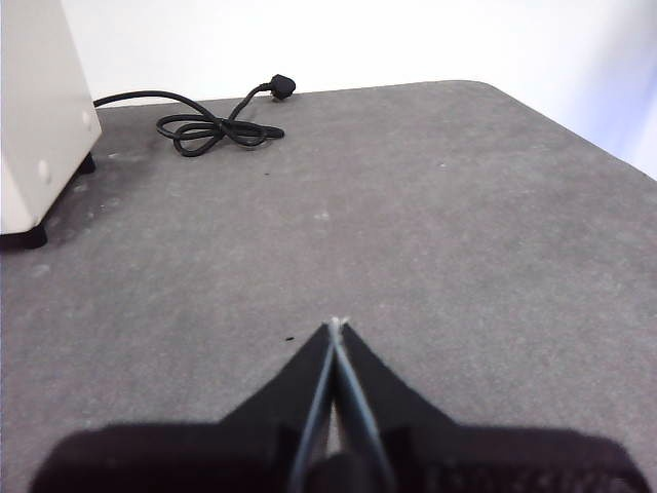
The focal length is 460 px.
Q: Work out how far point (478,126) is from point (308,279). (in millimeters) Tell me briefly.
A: The 3D distance between point (478,126) and point (308,279) comes to 367 millimeters.
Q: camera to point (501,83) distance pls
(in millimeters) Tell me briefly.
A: The depth of point (501,83) is 795 millimeters.
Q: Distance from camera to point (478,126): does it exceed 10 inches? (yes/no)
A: yes
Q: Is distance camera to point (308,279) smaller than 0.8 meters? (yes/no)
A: yes
